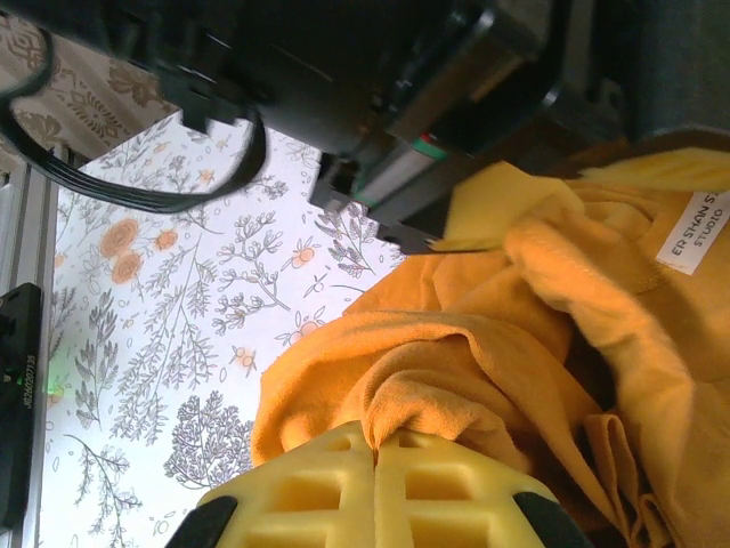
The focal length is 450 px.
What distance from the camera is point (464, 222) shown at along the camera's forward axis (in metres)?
0.143

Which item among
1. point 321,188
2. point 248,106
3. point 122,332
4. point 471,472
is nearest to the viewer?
point 471,472

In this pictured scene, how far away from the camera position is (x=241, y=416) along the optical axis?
0.256m

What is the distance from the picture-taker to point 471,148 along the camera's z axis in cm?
8.4

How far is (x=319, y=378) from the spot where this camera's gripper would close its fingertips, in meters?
0.025

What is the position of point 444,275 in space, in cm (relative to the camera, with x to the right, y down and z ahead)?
(3.5, 0.1, 20.8)

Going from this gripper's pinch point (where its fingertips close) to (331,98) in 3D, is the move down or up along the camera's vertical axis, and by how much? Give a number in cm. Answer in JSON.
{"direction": "up", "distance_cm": 7.1}

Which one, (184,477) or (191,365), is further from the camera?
(191,365)

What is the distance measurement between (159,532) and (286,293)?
0.149 meters

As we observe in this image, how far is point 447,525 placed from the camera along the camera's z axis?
0.058 m

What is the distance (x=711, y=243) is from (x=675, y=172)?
4.66 inches

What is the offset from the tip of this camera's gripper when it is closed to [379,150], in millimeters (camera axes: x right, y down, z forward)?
(1, -64, 8)

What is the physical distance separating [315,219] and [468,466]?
0.861 feet

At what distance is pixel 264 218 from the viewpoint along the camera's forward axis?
0.336 meters

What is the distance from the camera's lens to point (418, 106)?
76 millimetres

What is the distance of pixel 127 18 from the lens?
81mm

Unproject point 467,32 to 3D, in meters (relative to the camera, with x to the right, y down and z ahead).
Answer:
(0.014, -0.034, 0.062)

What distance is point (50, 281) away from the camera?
15.01 inches

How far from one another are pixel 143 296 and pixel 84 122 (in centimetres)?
29.8

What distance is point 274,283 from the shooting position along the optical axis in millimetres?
300

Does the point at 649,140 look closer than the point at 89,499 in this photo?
Yes

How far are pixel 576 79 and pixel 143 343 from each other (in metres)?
0.317

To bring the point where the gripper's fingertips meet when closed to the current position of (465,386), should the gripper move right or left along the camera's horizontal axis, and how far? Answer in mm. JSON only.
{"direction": "right", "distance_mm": 21}

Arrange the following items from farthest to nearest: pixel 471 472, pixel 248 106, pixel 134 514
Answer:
pixel 134 514 > pixel 248 106 > pixel 471 472

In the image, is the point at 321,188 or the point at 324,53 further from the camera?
the point at 321,188

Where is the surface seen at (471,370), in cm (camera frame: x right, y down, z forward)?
(2.5, 2.3, 10.7)
